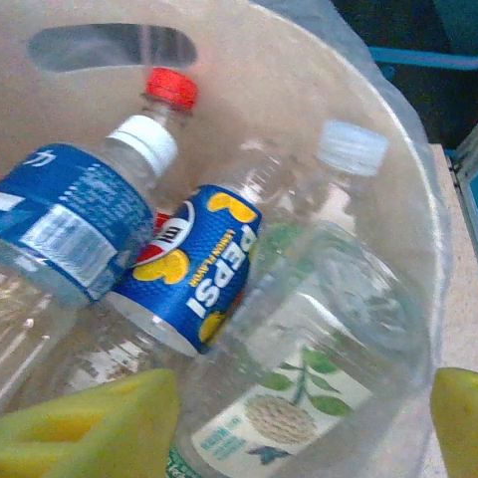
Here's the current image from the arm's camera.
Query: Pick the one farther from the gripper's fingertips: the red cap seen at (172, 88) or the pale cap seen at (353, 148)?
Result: The red cap.
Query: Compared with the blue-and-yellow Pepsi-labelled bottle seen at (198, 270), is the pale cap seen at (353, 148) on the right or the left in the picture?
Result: Right.
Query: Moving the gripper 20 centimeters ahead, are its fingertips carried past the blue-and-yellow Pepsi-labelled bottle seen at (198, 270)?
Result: Yes.
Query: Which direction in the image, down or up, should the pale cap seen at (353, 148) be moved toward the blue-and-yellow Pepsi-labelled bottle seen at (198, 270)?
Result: Down.
